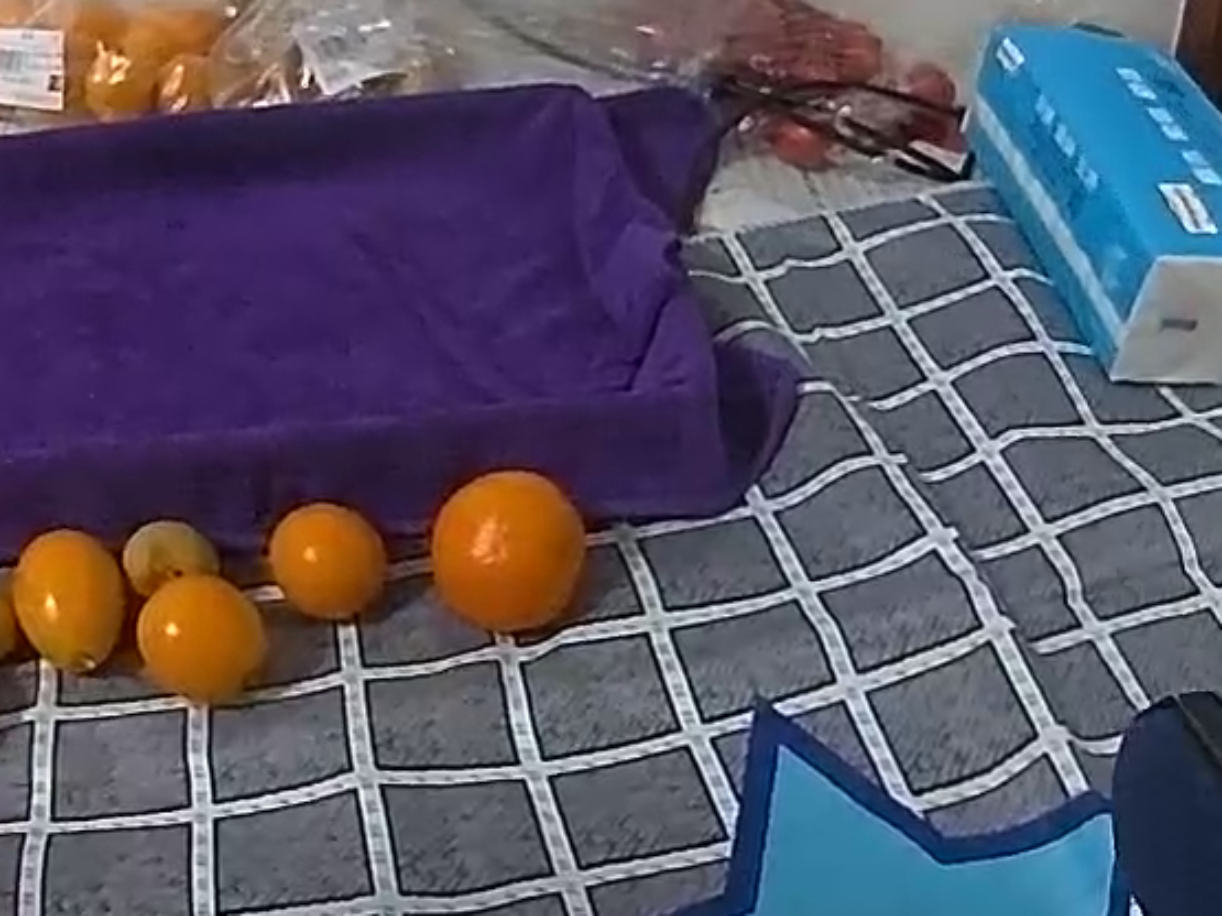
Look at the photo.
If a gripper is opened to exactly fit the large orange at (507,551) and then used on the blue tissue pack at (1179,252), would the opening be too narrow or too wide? too narrow
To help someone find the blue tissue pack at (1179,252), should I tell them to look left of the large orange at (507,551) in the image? no
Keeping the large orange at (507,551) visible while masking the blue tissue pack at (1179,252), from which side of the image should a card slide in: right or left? right
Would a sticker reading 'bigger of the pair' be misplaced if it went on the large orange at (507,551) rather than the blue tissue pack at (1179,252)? yes
